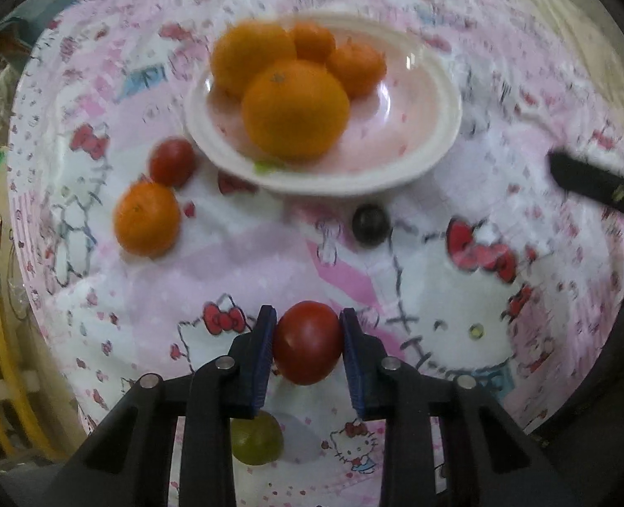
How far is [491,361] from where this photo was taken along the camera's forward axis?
0.381 ft

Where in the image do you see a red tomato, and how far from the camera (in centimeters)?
(307, 342), 10.1 centimeters

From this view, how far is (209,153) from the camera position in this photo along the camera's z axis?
5.17 inches

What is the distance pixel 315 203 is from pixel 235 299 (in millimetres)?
72

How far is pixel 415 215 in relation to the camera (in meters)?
0.15

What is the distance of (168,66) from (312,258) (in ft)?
0.70

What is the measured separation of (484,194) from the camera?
149 mm

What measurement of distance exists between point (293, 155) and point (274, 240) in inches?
1.95

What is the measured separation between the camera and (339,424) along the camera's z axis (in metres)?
0.12

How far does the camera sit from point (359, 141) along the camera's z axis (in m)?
0.16

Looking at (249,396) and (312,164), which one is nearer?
(249,396)

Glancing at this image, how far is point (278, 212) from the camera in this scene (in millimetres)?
147

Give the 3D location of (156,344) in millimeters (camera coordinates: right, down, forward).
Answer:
(-89, 53, 121)

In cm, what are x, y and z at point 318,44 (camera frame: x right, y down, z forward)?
(0.6, -15.9, 14.7)

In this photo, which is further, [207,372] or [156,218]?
[156,218]

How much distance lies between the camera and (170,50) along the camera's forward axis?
161 millimetres

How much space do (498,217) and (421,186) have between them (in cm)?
6.3

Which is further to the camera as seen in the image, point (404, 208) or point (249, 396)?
point (404, 208)
